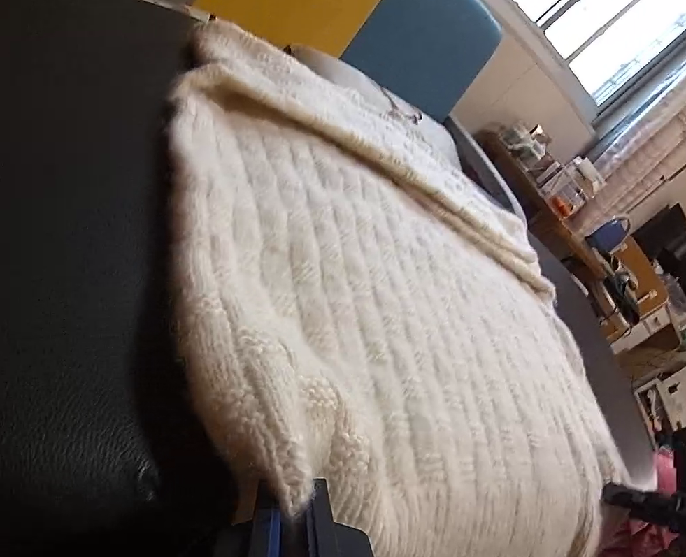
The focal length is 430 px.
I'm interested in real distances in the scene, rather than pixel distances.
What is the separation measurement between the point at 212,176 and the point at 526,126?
5.648 feet

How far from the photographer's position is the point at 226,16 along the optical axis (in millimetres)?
853

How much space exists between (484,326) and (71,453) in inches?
10.78

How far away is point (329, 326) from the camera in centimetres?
19.4

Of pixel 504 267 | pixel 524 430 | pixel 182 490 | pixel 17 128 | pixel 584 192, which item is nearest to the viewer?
pixel 182 490

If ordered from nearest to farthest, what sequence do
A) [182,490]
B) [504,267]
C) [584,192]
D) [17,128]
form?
[182,490] → [17,128] → [504,267] → [584,192]

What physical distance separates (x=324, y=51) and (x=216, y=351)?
3.409 ft

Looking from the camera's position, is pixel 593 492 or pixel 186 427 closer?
pixel 186 427

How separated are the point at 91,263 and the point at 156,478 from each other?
0.286 ft

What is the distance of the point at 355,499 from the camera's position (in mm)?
137

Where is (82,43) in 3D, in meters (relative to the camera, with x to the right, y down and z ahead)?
(-0.192, -0.202, 0.260)

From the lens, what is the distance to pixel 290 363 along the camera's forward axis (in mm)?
145

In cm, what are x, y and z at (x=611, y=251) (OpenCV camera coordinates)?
(149.7, -23.0, 207.3)

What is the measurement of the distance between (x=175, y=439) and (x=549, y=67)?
6.078 ft

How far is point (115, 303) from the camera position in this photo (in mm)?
143

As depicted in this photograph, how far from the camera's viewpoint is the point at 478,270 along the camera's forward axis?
363 mm

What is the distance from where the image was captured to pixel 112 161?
0.631 feet

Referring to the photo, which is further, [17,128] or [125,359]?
[17,128]

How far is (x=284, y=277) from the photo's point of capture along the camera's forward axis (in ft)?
0.644

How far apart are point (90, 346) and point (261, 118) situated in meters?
0.199

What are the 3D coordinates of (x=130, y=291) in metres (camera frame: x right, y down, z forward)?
(-0.081, 0.002, 0.151)

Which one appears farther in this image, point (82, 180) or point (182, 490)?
point (82, 180)

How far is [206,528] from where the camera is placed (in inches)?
4.67
